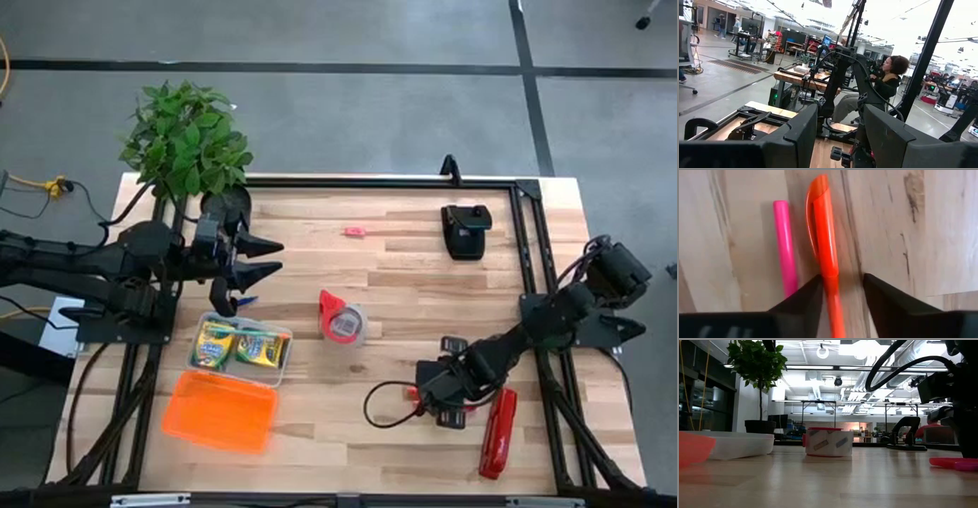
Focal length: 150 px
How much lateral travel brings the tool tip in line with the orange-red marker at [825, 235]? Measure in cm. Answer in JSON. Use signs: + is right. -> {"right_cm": -1.4}
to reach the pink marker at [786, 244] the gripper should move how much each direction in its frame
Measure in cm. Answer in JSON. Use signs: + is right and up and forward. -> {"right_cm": -3.6, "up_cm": 3.0, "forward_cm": -1.3}
